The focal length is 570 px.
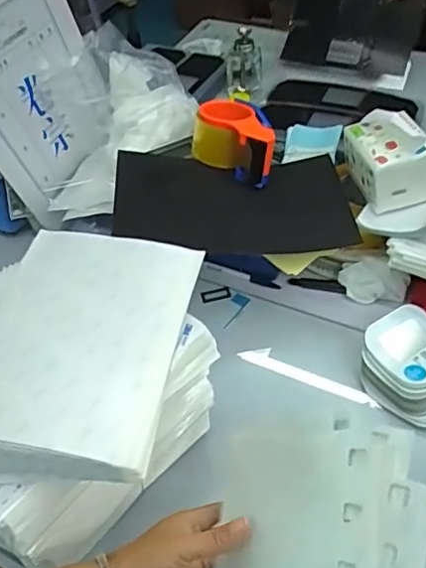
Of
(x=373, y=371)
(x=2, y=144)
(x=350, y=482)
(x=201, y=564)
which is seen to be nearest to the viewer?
(x=350, y=482)

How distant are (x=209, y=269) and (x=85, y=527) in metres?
0.39

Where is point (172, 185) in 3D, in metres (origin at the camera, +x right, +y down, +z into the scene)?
(-0.056, -0.136, 0.786)

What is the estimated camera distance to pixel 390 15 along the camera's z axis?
3.512 feet

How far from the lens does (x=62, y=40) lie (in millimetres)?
778

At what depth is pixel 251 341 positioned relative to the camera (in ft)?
2.42

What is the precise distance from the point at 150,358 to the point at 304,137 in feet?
1.69

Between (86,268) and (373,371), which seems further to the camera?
(373,371)

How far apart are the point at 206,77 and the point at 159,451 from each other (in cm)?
73.3

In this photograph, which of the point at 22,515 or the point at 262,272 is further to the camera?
the point at 262,272

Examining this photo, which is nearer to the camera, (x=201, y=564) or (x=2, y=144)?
(x=201, y=564)

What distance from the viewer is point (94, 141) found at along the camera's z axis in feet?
2.76

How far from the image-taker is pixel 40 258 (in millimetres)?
547

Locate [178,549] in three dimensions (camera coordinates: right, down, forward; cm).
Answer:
(-2.7, 20.7, 43.9)

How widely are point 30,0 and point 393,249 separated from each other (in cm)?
55.9

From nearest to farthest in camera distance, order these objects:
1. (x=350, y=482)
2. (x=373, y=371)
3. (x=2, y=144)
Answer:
1. (x=350, y=482)
2. (x=373, y=371)
3. (x=2, y=144)

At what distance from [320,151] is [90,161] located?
337 mm

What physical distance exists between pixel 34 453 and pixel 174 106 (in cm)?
59.9

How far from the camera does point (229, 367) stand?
716 millimetres

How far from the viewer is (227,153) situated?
0.79 metres

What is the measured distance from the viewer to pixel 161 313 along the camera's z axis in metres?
0.49

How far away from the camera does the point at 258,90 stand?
3.518ft

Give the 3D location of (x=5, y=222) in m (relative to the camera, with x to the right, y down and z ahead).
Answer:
(-0.305, -0.090, 0.838)
